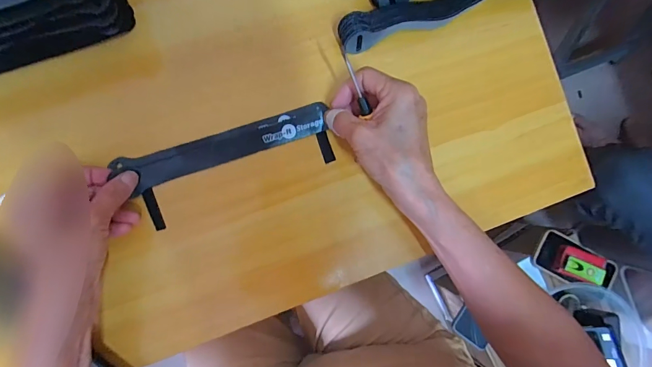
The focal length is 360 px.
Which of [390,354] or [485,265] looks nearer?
[485,265]

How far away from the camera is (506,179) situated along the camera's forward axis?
1.227ft

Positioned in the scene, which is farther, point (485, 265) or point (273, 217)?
point (273, 217)

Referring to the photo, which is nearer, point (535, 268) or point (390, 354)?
point (390, 354)

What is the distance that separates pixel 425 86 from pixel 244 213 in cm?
21.5

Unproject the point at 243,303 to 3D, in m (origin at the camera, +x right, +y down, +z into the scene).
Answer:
(-0.076, 0.110, 0.332)

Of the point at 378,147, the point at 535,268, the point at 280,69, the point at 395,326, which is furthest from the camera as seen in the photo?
the point at 535,268

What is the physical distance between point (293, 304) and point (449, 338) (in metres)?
0.220

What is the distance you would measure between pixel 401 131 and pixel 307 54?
127mm

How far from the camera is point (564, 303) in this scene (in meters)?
0.729

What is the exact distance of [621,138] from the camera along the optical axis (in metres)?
0.937

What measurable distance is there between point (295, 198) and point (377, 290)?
0.522ft

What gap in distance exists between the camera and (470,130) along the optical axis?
1.215 feet

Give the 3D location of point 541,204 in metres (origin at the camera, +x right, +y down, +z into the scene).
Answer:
(0.217, 0.021, 0.372)

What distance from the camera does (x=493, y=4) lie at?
36.6 cm

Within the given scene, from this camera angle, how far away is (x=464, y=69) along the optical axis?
363mm

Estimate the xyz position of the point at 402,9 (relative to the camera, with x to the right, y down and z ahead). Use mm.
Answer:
(71, -162, 338)

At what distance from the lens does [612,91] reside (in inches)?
37.91

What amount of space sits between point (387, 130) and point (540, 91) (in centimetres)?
20.2

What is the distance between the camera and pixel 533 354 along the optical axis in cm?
28.0

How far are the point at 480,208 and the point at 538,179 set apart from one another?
0.068 metres

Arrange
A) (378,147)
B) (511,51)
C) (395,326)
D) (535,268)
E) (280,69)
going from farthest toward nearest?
(535,268)
(395,326)
(511,51)
(280,69)
(378,147)

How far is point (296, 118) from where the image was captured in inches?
13.05
